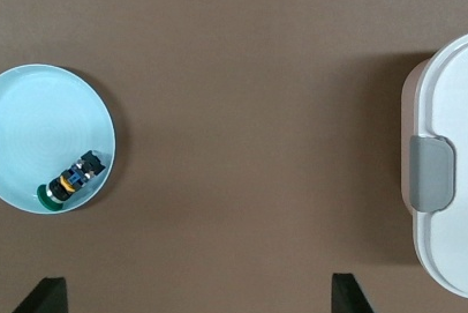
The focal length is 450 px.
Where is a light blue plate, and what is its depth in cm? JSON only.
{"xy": [38, 117], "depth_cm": 55.4}
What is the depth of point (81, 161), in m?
0.53
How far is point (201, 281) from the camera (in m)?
0.57
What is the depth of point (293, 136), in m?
0.53
